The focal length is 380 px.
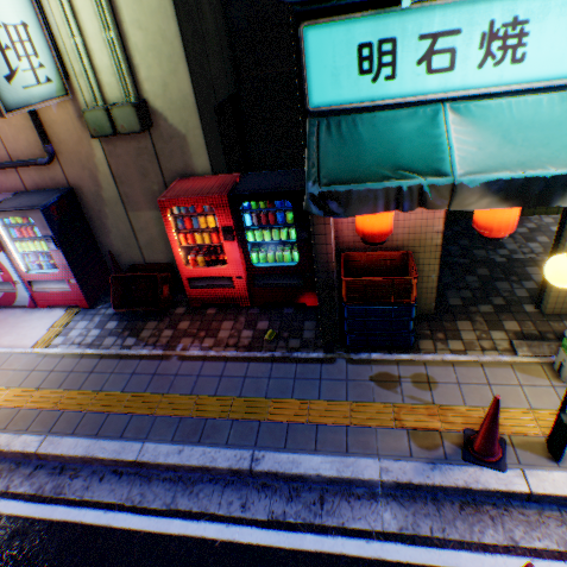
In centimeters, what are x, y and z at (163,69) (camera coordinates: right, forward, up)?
(-177, 537, 314)

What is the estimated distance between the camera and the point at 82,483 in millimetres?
4575

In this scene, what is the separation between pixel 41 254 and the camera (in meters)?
6.79

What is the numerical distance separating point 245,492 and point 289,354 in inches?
74.1

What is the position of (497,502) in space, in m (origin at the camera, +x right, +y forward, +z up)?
(2.10, 3.92, -2.14)

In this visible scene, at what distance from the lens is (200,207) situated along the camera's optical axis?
5.75m

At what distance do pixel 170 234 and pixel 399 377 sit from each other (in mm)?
3943

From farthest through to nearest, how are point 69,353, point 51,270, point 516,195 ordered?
point 51,270, point 69,353, point 516,195

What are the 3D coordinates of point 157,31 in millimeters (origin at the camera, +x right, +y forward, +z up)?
(-1765, 5087, 3526)

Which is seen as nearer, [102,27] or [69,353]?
[102,27]

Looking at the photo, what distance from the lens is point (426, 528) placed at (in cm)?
381

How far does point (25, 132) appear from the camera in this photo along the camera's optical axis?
6224 mm

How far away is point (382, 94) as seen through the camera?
3523 millimetres

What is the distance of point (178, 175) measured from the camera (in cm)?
632

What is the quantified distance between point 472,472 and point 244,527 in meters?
2.37

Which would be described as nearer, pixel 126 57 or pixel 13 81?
pixel 13 81

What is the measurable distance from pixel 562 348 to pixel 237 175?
16.3 feet

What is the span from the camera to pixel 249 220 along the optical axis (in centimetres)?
576

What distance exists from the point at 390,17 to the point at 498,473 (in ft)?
14.5

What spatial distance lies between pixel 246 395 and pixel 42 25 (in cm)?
573

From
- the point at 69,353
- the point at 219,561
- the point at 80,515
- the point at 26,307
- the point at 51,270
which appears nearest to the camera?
the point at 219,561

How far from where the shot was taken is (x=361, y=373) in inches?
203
